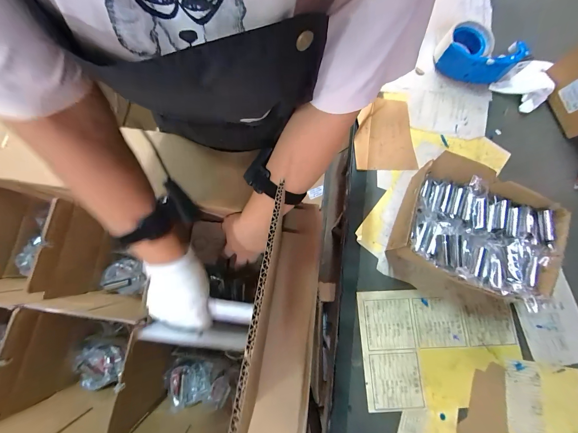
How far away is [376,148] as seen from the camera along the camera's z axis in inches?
19.25

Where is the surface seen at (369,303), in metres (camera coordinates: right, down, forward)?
(0.137, 0.149, 0.426)

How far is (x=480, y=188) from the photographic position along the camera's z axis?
408 mm

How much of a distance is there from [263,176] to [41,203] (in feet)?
1.79

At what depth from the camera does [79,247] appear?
45.9cm

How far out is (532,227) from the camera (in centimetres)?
37.9

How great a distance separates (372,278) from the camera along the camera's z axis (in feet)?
1.42

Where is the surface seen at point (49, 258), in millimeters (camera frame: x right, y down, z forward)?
(-389, 68, 406)

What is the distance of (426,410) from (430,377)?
0.05 metres

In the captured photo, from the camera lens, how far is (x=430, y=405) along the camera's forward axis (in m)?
0.39

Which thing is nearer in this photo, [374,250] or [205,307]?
[205,307]

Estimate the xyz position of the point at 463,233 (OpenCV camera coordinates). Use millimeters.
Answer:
(275, 26, 392)

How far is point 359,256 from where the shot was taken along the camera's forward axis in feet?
1.45

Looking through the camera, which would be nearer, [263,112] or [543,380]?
[263,112]

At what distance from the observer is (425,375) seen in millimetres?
395

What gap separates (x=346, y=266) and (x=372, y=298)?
0.224ft

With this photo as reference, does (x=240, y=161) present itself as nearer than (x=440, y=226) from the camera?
No

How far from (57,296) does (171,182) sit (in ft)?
1.01

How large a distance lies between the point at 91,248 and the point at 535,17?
1.26m

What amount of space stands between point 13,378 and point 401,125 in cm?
77.7

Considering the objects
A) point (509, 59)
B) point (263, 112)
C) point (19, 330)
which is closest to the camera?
point (263, 112)

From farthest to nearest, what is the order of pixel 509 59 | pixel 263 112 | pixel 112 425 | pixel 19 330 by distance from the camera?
1. pixel 509 59
2. pixel 19 330
3. pixel 112 425
4. pixel 263 112

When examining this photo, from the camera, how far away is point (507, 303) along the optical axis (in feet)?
1.38
